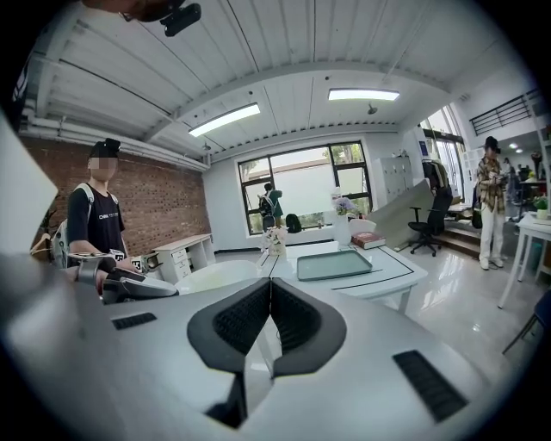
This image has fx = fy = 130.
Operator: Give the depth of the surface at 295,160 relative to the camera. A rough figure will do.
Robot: 133 in
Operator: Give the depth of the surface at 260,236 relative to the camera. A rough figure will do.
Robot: 139 in
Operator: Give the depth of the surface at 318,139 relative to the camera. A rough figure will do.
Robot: 114 in
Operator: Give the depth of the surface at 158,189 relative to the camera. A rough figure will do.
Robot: 86 in
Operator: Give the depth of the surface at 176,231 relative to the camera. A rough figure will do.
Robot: 101 in
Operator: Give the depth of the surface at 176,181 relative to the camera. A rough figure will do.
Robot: 104 in
